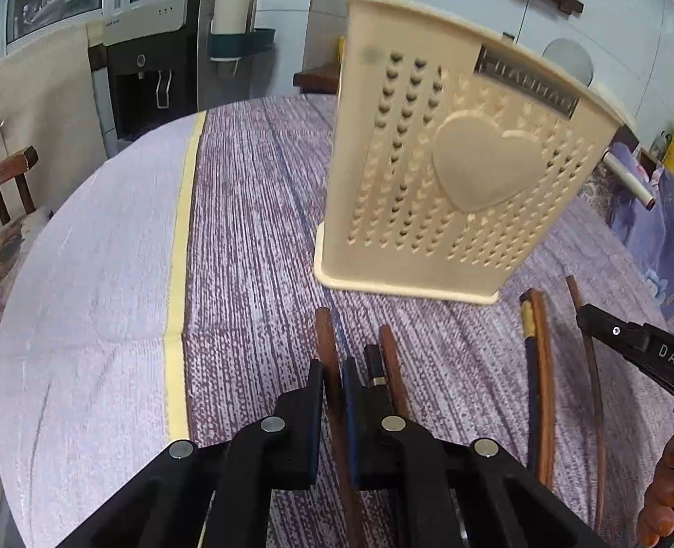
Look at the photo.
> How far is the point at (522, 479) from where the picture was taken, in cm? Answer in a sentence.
The camera sees the point at (522, 479) at a depth of 5.0 cm.
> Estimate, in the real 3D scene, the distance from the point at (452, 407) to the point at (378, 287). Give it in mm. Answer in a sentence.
The segment joining the point at (452, 407) and the point at (378, 287) has a length of 84 mm.
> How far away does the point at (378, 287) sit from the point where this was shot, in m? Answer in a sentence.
Seen from the camera, the point at (378, 287) lies at a depth of 0.182 m.
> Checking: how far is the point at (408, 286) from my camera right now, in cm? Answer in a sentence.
The distance from the camera to the point at (408, 286) is 18.4 cm.
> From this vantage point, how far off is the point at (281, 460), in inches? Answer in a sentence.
From where the picture was taken, the point at (281, 460) is about 2.6 in away.
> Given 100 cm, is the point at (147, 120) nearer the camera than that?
yep
